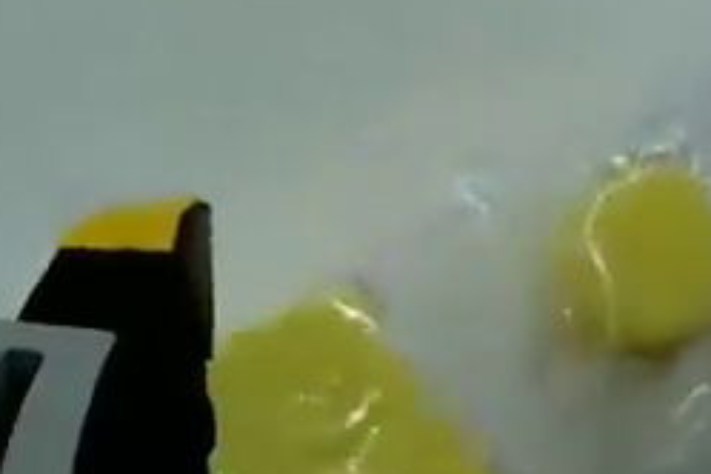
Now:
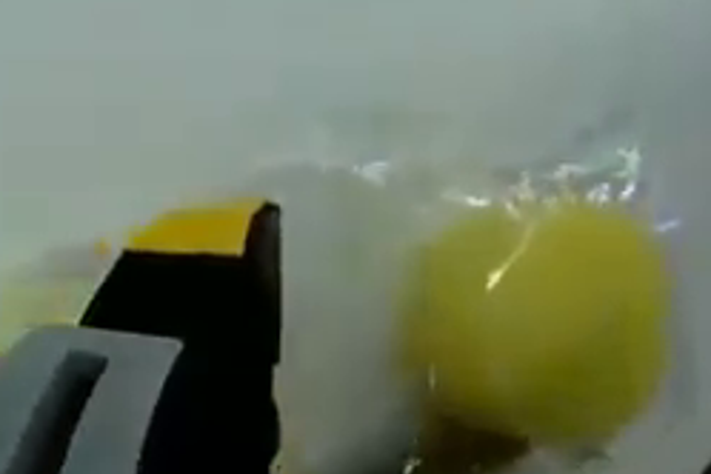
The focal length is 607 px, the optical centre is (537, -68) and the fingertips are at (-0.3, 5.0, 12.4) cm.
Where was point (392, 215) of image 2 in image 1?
[501, 224]
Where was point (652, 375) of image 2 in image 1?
out of view
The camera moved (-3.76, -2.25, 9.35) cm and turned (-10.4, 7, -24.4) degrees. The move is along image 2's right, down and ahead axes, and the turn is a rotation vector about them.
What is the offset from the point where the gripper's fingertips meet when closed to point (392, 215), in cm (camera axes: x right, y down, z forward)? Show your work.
In image 1: (501, 224)
Lens distortion: significant, but it mostly cancels in the depth
Without the rotation = (501, 224) rotated by (10.4, -7, 24.4) degrees = (341, 53)
Disparity in y = 53 − 215 = -162 px
Pixels from centre = 53 − (-68) = 121 px
Depth = (focal length × move down − pixels from centre × move ahead) ÷ disparity = (607 × (-2.25) − 121 × 9.35) ÷ (-162) = (-1365.75 − 1131.35) ÷ (-162) = -2497.1 ÷ (-162) = 15.4 cm
Right of the camera ≈ -4.1 cm
Down from the camera ≈ 7.9 cm
From the fingertips = (right, down, depth) − fingertips = (-4.1, 7.9, 15.4) − (-0.3, 5.0, 12.4) = (-3.8, 2.9, 3.0) cm
If I closed now, would that point be between the fingertips? no
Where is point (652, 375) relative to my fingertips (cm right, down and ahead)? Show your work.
In image 1: out of view, so can't triangulate
Depth by eye ≈ 14.3 cm
Right of the camera ≈ 3.4 cm
Down from the camera ≈ 13.2 cm
From the fingertips = (right, down, depth) − fingertips = (3.4, 13.2, 14.3) − (-0.3, 5.0, 12.4) = (3.7, 8.2, 1.9) cm
If I closed now, would that point be between the fingertips? no
